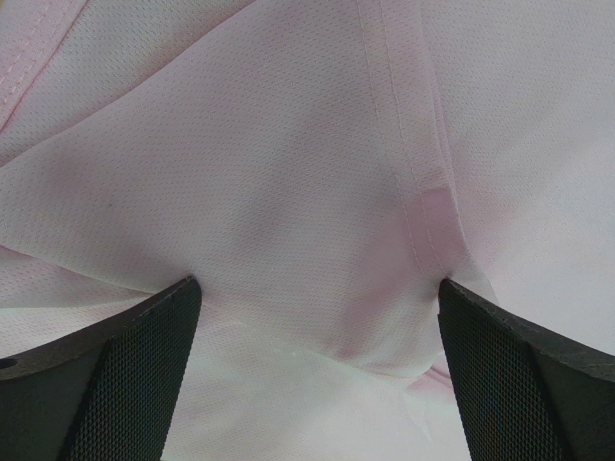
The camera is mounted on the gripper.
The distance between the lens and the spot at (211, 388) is 0.179m.
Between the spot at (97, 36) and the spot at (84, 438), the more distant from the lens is the spot at (97, 36).
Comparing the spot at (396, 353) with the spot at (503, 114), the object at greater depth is the spot at (396, 353).
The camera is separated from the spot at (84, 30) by 0.109m.
